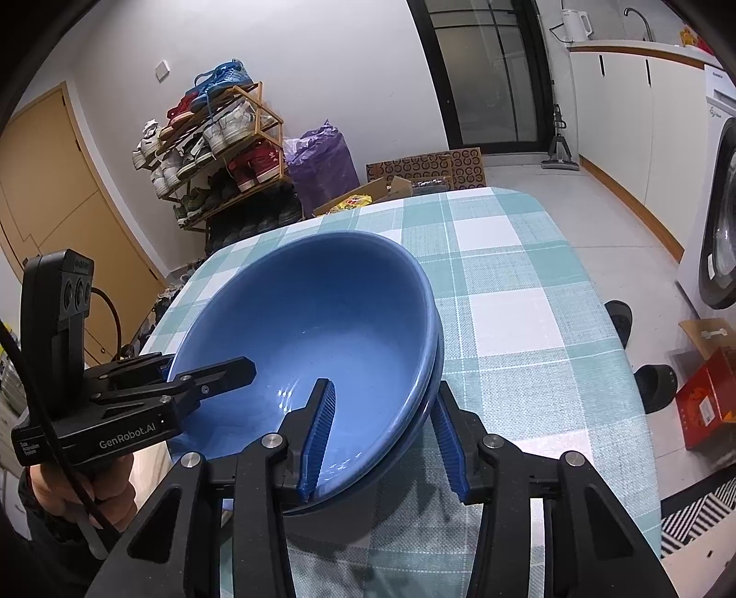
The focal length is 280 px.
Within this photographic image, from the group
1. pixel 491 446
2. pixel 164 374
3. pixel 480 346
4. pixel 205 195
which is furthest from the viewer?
pixel 205 195

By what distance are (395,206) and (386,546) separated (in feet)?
1.494

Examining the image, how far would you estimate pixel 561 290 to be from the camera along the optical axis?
0.238 m

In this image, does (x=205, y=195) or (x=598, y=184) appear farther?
(x=598, y=184)

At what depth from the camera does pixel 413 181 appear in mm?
1063

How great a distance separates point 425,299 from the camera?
118 millimetres

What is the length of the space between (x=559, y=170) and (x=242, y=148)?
178.3cm

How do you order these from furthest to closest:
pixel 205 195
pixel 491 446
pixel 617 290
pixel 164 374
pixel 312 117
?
pixel 205 195 > pixel 312 117 > pixel 617 290 > pixel 164 374 > pixel 491 446

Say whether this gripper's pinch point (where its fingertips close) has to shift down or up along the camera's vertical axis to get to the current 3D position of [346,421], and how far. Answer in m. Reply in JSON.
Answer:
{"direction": "down", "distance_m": 0.027}

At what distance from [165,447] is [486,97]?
201.5 cm

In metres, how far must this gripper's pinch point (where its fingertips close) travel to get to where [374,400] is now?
0.036

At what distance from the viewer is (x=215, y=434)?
14.3 centimetres

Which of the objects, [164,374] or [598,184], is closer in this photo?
[164,374]

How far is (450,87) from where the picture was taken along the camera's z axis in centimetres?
122.7

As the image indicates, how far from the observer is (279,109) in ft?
3.001

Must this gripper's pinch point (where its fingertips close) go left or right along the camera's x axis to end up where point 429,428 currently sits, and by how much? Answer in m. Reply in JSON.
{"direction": "right", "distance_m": 0.033}

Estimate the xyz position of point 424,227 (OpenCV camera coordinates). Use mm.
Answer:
(61, -127, 378)

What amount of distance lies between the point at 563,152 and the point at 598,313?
1.816 meters

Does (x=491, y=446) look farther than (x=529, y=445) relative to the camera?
No

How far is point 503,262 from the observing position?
0.941 feet

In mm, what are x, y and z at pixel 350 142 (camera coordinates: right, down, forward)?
(-129, -750, 1035)

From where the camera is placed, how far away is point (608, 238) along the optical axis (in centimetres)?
86.7

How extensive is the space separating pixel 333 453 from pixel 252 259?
0.428 meters

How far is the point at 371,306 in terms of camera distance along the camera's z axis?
184mm

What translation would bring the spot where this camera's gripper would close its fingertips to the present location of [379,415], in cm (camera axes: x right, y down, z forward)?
(-0.2, 1.8, 2.4)

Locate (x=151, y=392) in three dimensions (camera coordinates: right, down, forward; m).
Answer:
(-0.117, 0.038, 0.106)

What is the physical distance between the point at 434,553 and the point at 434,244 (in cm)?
32.2
